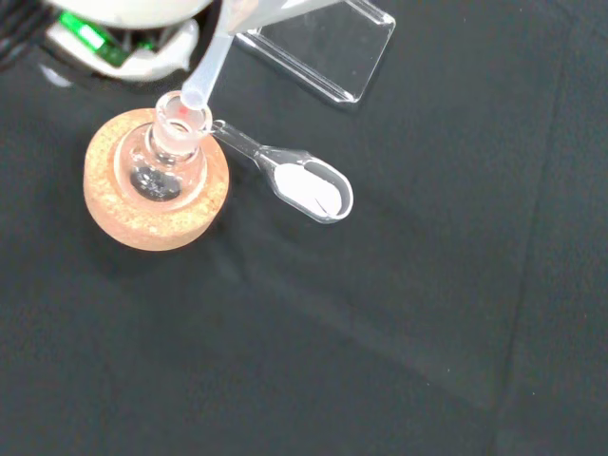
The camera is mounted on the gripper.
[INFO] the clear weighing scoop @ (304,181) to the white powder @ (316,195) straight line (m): 0.012
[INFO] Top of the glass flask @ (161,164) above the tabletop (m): 0.086
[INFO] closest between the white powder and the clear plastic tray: white powder
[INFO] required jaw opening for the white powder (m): 0.022
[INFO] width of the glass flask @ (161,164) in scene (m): 0.046
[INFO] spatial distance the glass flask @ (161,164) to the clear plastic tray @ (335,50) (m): 0.200
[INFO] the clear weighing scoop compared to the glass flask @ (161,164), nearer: glass flask
